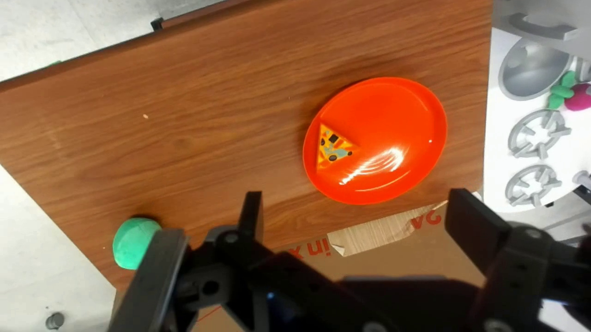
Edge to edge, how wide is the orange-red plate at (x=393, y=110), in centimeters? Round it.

approx. 19 centimeters

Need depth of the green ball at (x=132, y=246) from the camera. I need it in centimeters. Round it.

approx. 43 centimeters

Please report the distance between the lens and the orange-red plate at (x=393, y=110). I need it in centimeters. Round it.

approx. 43 centimeters

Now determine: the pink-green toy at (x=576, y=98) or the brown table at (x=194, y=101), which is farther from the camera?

the pink-green toy

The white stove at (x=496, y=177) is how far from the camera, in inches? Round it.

approx. 37 inches

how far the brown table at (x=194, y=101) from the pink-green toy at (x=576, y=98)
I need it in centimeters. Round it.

approx. 91 centimeters

